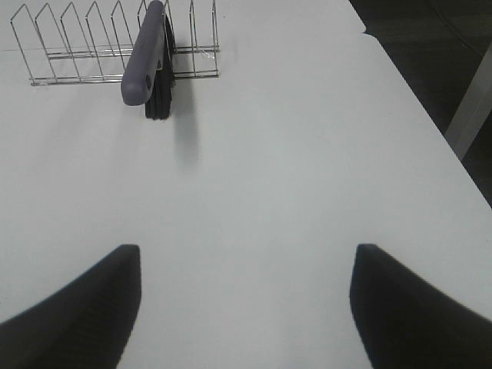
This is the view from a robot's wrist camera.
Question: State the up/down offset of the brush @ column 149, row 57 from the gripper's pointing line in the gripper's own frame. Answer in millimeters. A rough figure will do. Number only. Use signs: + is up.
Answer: 36

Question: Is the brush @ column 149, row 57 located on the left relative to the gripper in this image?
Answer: Yep

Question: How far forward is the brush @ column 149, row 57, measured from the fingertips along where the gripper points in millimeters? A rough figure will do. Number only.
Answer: 364

